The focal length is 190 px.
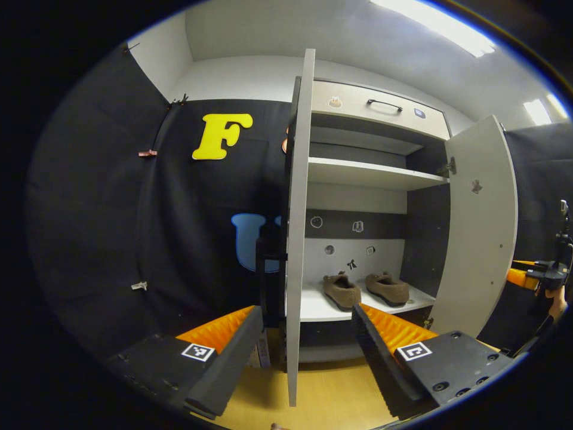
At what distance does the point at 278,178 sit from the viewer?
0.989 metres

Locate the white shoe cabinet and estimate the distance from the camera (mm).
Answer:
(370, 174), 523 mm

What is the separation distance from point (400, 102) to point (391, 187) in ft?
1.264

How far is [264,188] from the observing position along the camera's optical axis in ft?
3.213

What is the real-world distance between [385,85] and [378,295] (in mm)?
1959

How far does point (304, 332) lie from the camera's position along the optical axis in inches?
25.25

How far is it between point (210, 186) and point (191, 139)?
0.345 m

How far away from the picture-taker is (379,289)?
522 mm

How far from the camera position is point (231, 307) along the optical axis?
93.5 cm

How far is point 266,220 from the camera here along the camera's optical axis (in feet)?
3.207

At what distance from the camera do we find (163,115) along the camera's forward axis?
0.823 meters

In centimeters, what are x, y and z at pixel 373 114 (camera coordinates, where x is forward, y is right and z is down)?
(44.9, 24.9, -34.0)

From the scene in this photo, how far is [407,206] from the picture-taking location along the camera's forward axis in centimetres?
69.2

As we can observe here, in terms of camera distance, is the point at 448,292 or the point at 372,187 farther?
the point at 372,187

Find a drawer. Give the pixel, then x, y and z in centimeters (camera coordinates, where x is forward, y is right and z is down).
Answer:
[379, 107], at (44.9, 27.4, -38.0)

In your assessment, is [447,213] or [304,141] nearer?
[304,141]

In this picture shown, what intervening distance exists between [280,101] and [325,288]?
1186 millimetres

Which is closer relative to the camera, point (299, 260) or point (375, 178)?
point (299, 260)

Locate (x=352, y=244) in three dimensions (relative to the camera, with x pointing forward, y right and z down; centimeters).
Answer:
(70.2, 25.5, 13.1)
